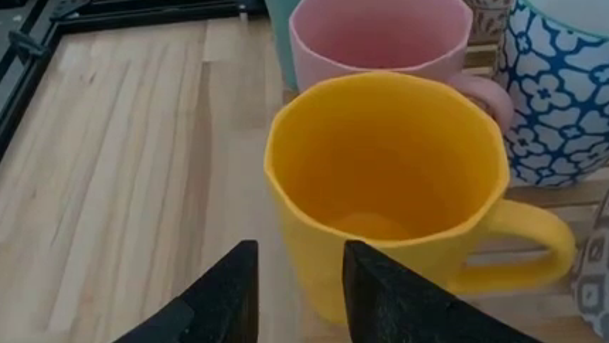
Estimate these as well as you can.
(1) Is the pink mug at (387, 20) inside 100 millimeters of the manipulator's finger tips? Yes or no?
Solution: no
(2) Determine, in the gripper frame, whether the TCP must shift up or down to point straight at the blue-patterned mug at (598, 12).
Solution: up
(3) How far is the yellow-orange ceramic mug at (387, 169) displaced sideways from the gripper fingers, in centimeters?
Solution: 4.8 centimeters to the right
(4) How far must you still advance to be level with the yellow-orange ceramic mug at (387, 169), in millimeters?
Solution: 118 millimeters
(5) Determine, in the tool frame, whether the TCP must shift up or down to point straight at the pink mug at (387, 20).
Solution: up
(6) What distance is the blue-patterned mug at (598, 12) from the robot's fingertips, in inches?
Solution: 8.8 inches
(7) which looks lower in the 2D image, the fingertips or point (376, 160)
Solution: the fingertips
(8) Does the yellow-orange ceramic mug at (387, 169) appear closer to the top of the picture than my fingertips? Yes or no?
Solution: yes
